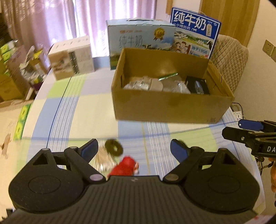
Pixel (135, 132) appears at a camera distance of 35.2 centimetres.
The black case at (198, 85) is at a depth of 42.1 centimetres.
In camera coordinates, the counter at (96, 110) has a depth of 39.4 centimetres.
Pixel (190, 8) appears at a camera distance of 50.4 centimetres.
